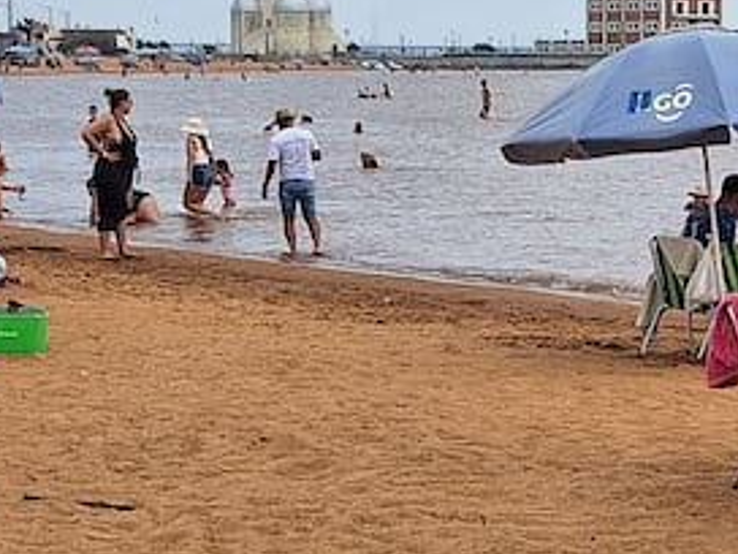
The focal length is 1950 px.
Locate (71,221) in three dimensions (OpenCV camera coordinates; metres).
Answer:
(-3.78, -0.71, 25.44)

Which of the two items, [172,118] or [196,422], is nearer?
[196,422]

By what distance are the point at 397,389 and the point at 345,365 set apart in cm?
94

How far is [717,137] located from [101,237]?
964 cm

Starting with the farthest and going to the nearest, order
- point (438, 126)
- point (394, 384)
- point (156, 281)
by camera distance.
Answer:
point (438, 126)
point (156, 281)
point (394, 384)

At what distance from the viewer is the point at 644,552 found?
6.24 m

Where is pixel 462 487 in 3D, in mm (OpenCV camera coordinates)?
(348, 782, 7248)

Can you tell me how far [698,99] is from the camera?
962cm

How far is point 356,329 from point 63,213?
15.1 meters

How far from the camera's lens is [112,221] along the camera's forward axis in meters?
17.9

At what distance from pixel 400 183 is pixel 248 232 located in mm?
10585

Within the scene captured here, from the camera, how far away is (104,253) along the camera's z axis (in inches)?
721

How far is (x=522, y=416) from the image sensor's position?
8.90 metres

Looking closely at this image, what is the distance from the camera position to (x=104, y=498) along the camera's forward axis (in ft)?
23.1

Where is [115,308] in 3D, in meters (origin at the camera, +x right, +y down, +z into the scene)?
(-1.70, 0.21, 13.38)

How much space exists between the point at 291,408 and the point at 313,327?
3696mm

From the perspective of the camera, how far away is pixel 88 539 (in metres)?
6.42

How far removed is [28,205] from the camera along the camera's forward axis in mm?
28497

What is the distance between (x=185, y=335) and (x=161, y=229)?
40.3 feet

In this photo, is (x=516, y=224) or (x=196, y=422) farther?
(x=516, y=224)

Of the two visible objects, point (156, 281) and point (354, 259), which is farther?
point (354, 259)

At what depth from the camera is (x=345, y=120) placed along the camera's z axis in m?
71.1

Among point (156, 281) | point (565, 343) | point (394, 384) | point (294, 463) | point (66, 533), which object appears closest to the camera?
point (66, 533)
